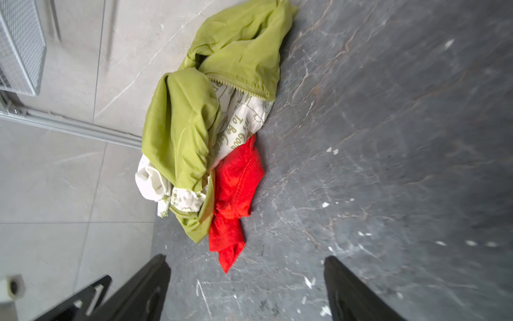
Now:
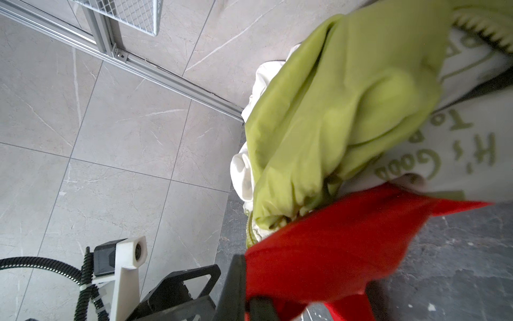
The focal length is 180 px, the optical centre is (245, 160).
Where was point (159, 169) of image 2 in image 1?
[73, 215]
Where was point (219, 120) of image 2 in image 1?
[139, 156]
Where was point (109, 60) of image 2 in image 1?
[4, 117]
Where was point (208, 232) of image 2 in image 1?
[139, 267]
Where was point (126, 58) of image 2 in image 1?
[25, 114]
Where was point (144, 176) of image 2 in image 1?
[55, 225]
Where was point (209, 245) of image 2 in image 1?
hidden
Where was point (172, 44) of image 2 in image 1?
[73, 97]
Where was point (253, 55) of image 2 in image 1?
[148, 99]
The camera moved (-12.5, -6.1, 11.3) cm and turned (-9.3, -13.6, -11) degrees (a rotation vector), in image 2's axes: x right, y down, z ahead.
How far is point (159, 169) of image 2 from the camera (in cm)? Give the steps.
In image 1: (73, 215)
Lens distortion: small
With the camera's turn undone = (73, 215) rotated by (9.3, 13.6, 11) degrees = (140, 154)
Parallax in x = 140 - 159 = -19 px
Pixels from centre = 140 - 245 = -105 px
Depth = (focal length × move right - pixels from centre × move ahead) / parallax = (180 × (-12.5) - (-105) × 11.3) / (-19) = (-2250 - (-1186.5)) / (-19) = -1063.5 / (-19) = 56.0 cm
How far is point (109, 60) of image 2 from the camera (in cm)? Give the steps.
In image 1: (4, 117)
Lens distortion: small, but non-square pixels can throw off triangulation
Depth ≈ 50.3 cm
